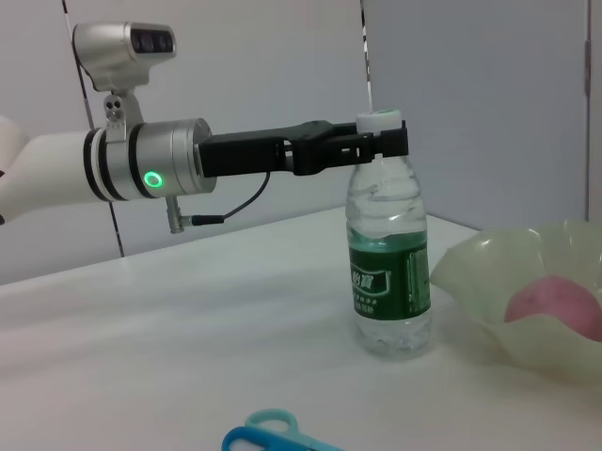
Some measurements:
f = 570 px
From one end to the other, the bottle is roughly 5.8in.
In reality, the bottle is 2.1in wide.
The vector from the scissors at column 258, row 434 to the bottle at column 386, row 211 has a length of 6.6in.
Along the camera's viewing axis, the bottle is 15.5in out.
